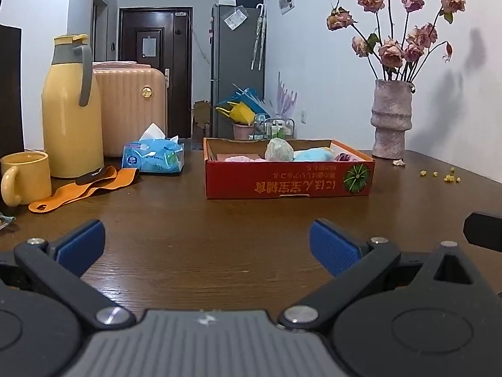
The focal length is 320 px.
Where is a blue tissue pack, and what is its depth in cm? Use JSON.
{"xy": [154, 157], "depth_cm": 70.0}
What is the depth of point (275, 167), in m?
0.555
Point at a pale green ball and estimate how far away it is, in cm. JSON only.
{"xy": [278, 151], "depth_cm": 62.7}
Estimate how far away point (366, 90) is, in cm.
137.9
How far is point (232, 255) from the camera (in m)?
0.379
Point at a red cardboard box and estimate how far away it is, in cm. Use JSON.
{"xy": [290, 186], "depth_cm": 56.4}
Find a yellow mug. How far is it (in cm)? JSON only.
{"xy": [25, 178], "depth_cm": 48.4}
